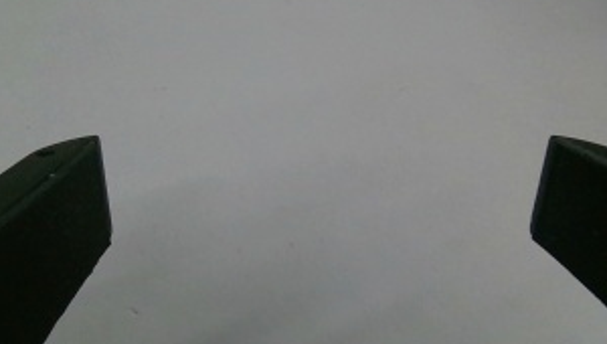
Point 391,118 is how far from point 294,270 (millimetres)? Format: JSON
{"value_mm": 86}

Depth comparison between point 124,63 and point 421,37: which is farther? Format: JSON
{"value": "point 421,37"}

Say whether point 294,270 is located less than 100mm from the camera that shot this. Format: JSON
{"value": false}

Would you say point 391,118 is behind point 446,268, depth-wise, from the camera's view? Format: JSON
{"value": true}

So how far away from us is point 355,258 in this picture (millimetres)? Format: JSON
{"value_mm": 158}

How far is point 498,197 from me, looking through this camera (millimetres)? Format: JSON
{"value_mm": 185}

